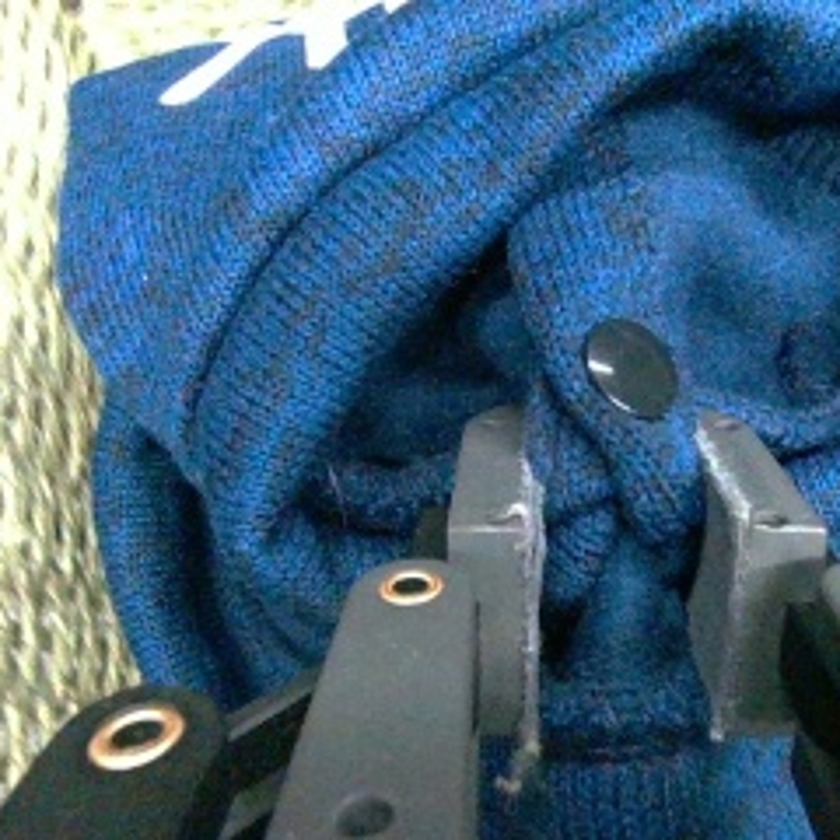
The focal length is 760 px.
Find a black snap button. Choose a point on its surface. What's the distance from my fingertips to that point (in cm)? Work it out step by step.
Where the fingertips would meet: pixel (600, 470), depth ~ 11.4 cm
Black snap button: pixel (631, 369), depth ~ 8.6 cm
Forward = object depth - fingertip depth = 8.6 - 11.4 = -2.8 cm
Right of the fingertips ~ 0.1 cm
Down from the fingertips ~ -1.3 cm
Straight-line distance = sqrt(forward**2 + right**2 + down**2) = sqrt((-2.8)**2 + 0.1**2 + (-1.3)**2) = 3.1 cm
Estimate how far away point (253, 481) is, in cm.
8.7
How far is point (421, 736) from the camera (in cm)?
5.3
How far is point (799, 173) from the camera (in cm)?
10.0
